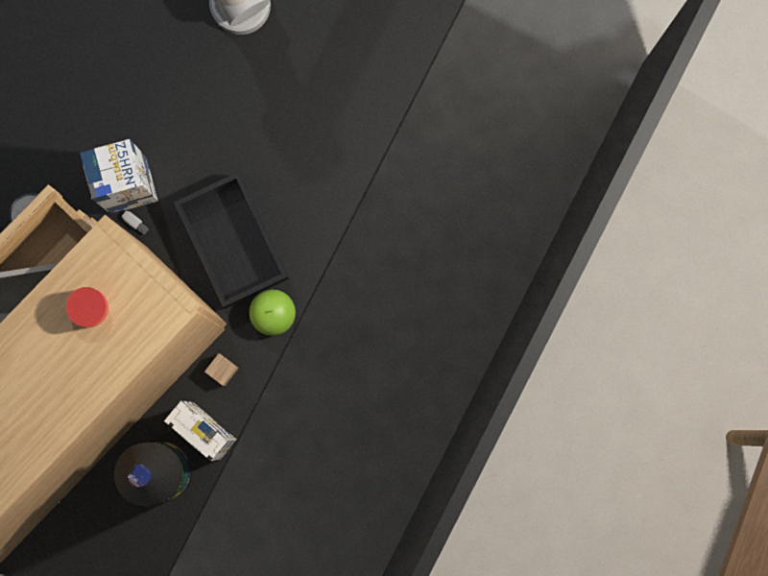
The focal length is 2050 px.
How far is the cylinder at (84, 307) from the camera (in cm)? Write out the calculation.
Real span ~ 5.3 cm
Edge pixels: (66, 307), (108, 307)
Span in pixels = 108 - 66 = 42 px
Distance = focal length * real span / span in pixels = 2050 * 5.3 / 42 = 258.7 cm
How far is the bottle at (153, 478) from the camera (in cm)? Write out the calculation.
Real span ~ 8.5 cm
Edge pixels: (151, 442), (155, 503)
Span in pixels = sqrt((155 - 151)**2 + (503 - 442)**2) = 61 px
Distance = focal length * real span / span in pixels = 2050 * 8.5 / 61 = 285.7 cm
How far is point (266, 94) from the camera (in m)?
3.135
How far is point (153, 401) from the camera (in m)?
3.075
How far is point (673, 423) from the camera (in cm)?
375.0
